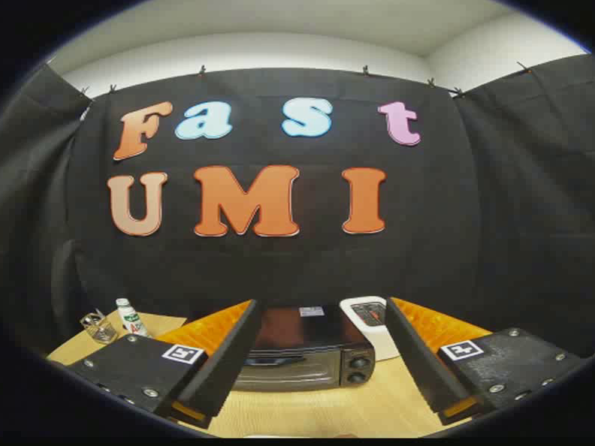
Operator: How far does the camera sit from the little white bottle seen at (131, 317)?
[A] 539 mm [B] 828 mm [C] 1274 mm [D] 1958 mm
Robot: [A] 539 mm
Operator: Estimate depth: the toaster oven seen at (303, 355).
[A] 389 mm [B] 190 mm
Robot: [A] 389 mm
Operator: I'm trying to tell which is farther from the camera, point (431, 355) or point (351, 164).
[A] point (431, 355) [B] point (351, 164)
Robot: [B] point (351, 164)
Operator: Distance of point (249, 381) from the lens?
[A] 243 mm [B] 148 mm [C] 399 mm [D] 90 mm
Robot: [C] 399 mm
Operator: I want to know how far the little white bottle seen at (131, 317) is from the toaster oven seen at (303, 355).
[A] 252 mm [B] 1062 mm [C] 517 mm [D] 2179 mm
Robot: [C] 517 mm
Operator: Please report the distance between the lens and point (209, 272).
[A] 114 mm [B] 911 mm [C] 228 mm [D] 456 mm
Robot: [B] 911 mm
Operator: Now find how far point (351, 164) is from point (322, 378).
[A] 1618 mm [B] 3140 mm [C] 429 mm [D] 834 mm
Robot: [D] 834 mm
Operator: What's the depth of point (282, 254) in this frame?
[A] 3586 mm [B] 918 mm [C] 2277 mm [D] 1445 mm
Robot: [B] 918 mm
